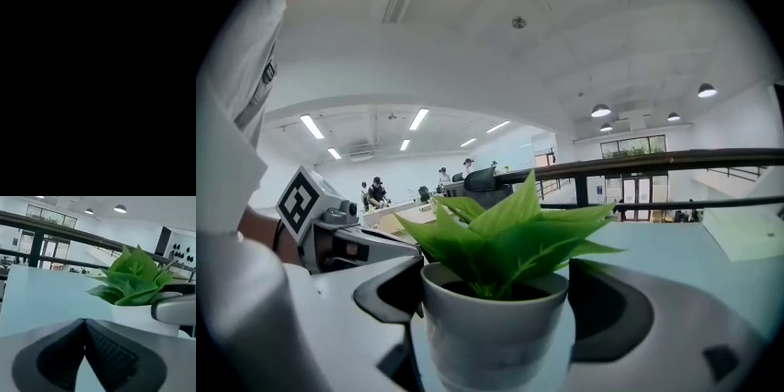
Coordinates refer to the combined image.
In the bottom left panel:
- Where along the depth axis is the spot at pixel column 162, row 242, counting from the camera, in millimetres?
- 5218 mm, roughly.
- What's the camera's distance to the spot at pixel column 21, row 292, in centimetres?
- 41.6 cm or so.
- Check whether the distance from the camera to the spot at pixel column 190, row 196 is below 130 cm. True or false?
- false
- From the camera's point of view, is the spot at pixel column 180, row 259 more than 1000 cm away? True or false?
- false
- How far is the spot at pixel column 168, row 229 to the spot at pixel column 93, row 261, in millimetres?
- approx 4708 mm
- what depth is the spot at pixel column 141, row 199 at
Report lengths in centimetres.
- The depth is 453.8 cm.
